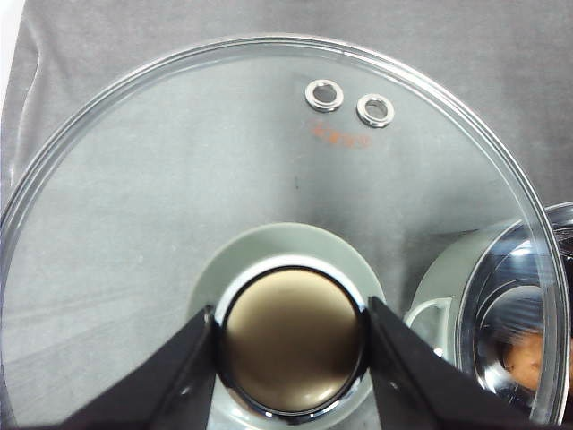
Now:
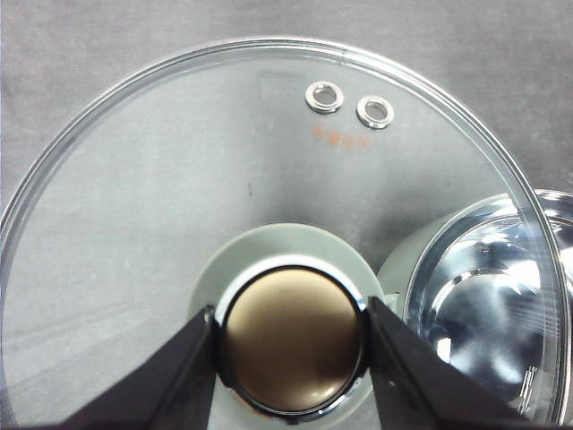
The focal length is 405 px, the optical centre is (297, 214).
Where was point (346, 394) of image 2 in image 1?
moved
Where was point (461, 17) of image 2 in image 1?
[520, 20]
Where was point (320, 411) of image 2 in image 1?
moved
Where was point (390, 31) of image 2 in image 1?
[446, 31]
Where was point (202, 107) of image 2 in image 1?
[253, 99]
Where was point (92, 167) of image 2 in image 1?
[144, 151]
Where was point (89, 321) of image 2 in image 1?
[133, 300]
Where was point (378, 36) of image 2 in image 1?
[433, 35]
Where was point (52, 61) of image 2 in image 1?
[110, 45]
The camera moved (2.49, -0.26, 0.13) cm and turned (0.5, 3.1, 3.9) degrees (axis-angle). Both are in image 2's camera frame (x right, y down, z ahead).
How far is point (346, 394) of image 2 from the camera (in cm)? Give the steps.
Match in image 1: it moved, so can't triangulate
Depth by eye ≈ 10.9 cm
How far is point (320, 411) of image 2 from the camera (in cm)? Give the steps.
Match in image 1: it moved, so can't triangulate
Depth by eye ≈ 10.8 cm
